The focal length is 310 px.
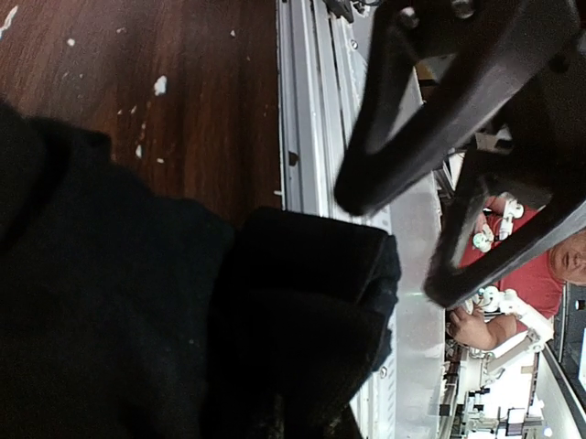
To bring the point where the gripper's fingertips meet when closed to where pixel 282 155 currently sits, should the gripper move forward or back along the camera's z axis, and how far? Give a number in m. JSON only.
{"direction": "forward", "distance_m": 0.050}

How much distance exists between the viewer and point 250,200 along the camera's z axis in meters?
0.119

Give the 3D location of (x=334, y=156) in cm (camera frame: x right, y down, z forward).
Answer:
(2.1, -4.5, 18.9)

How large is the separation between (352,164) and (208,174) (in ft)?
0.171

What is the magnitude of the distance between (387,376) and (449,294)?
0.173m

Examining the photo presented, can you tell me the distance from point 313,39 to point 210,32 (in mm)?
105

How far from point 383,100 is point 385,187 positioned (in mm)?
31

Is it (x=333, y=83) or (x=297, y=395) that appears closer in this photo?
(x=297, y=395)

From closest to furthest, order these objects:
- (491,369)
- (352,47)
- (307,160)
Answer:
(307,160) → (352,47) → (491,369)

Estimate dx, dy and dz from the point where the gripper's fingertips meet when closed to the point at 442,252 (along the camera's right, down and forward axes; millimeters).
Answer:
(53, -43, 17)

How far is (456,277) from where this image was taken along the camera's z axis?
0.327ft

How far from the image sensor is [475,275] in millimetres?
94

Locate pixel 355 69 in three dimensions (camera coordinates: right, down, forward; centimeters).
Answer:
(4.7, -13.9, 24.1)

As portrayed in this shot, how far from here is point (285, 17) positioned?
157mm

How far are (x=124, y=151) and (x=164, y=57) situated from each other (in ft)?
0.124

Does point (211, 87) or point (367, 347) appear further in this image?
point (211, 87)

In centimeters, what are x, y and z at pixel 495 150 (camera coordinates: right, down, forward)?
(8.7, -3.5, 11.7)

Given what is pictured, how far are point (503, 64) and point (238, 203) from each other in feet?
0.312

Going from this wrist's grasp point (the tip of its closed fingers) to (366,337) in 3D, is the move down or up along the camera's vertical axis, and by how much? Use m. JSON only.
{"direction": "up", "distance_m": 0.027}

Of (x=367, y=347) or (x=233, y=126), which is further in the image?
(x=233, y=126)

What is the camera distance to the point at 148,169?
0.081 meters

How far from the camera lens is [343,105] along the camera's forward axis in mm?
216

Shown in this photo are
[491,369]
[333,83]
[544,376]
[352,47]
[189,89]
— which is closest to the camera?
[189,89]

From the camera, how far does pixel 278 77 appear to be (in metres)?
0.145

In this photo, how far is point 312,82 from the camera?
17.5 cm

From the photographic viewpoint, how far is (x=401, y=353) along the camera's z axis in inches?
10.89

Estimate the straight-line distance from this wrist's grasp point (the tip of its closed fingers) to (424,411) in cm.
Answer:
42.9
